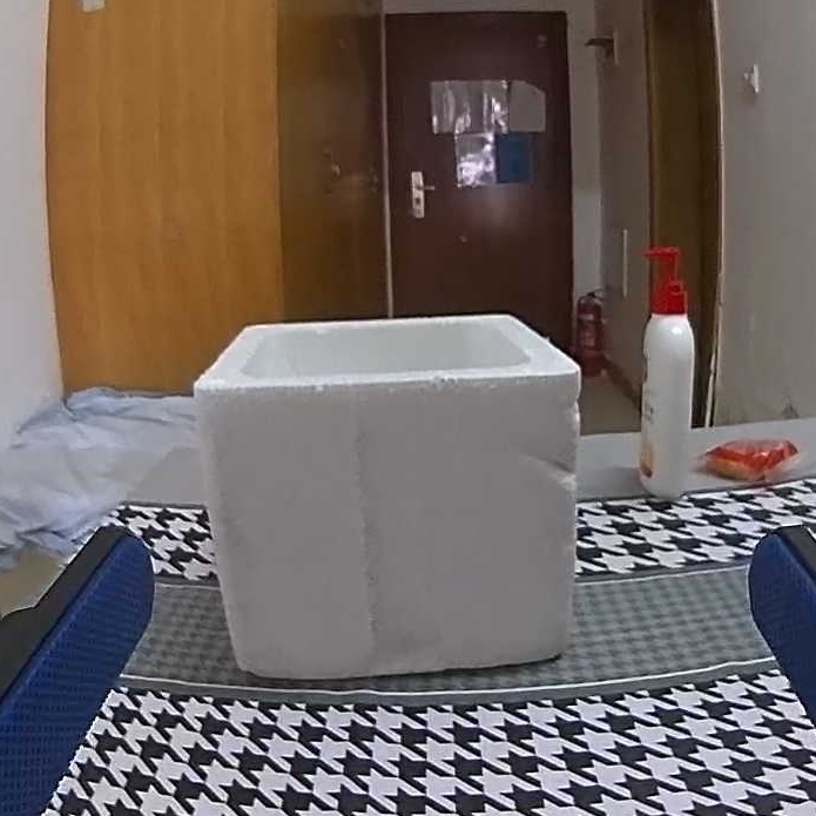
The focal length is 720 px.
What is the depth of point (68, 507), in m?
1.113
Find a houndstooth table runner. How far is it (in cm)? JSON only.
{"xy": [444, 761], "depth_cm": 27.9}
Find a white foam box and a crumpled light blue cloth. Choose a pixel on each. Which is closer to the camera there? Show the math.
White foam box: pixel (392, 497), depth ≈ 32.3 cm
Crumpled light blue cloth: pixel (68, 471), depth ≈ 121.8 cm
Comparison: 32.3 < 121.8
Closer: white foam box
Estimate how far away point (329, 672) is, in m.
0.335
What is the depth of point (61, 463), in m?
1.253
